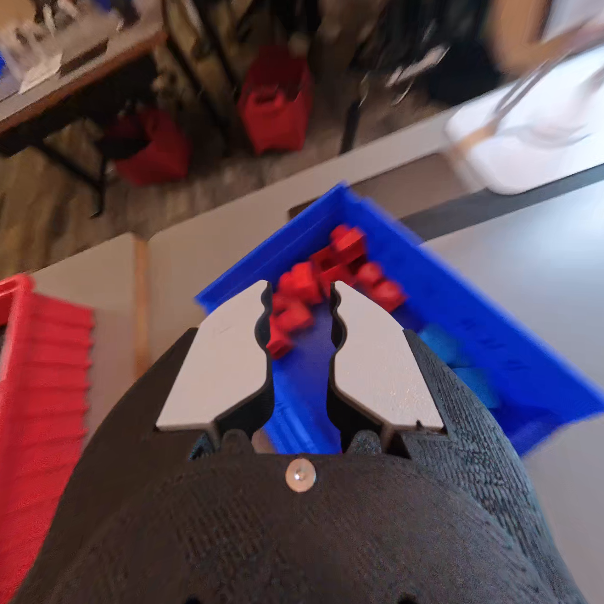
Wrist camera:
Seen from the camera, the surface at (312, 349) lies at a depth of 13 in.
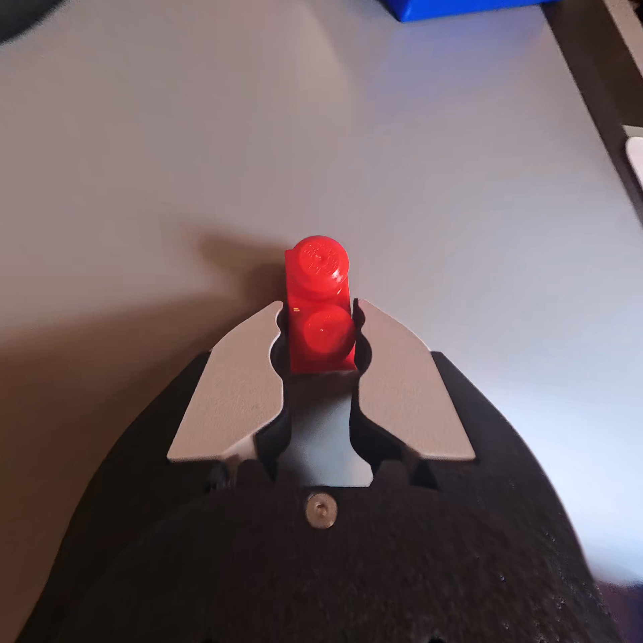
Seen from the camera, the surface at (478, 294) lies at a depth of 7 in.
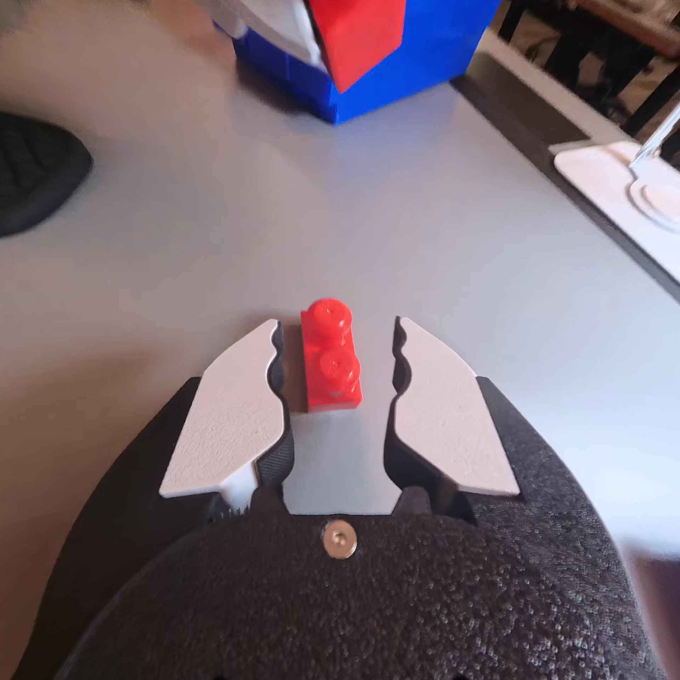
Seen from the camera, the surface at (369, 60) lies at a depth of 5 in.
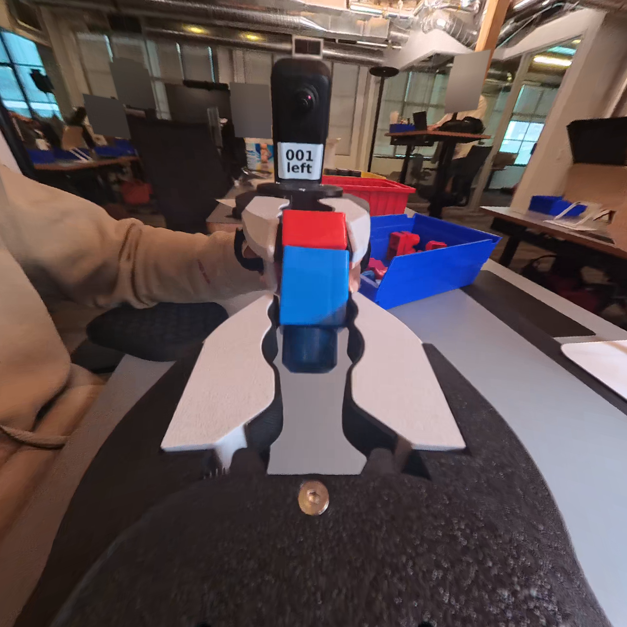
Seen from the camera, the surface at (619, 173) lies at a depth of 54 in.
